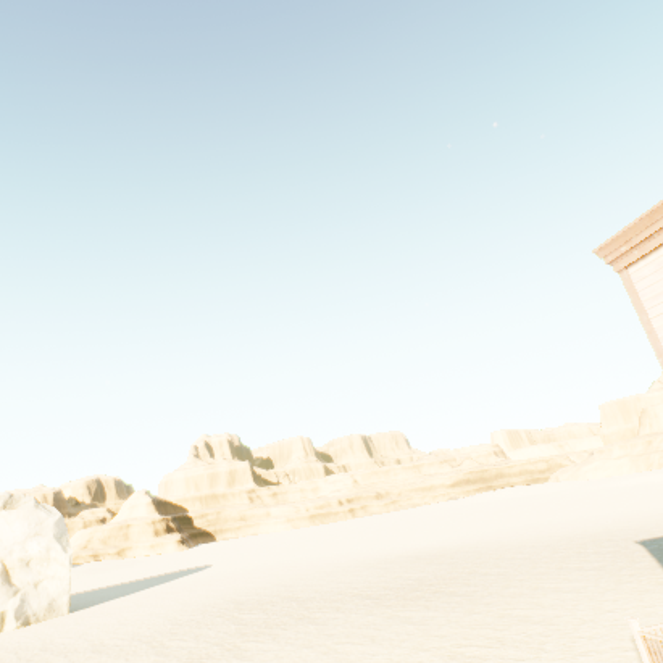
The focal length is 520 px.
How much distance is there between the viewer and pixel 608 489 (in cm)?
6841

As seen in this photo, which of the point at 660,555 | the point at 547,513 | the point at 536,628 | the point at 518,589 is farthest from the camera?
the point at 547,513

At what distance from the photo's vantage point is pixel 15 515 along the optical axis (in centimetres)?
3136

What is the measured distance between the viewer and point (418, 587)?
75.4 ft

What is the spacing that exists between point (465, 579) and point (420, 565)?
6.37 m

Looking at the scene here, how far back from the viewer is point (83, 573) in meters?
57.9

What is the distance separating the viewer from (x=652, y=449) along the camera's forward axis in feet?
276

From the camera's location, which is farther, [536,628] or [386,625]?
[386,625]

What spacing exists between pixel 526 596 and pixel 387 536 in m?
33.1

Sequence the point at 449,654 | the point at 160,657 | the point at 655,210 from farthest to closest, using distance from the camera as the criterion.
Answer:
the point at 160,657, the point at 449,654, the point at 655,210

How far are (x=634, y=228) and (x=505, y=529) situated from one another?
36112 millimetres

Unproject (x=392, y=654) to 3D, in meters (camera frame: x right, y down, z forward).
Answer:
(1.41, 8.05, 14.48)

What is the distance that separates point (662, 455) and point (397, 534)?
51.2 m

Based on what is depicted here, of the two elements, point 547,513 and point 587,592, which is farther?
point 547,513

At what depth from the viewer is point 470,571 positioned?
25.0 meters

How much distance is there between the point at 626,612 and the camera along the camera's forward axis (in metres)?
15.3

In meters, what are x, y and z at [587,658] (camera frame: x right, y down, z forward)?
(5.22, 6.68, 12.28)

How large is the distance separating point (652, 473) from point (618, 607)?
217 ft

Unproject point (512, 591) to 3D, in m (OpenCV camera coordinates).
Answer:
(6.06, 8.78, 19.87)

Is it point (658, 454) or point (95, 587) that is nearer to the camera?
point (95, 587)

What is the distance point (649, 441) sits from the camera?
280 ft

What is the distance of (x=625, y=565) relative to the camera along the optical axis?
21.5 metres

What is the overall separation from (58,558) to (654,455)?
8083cm
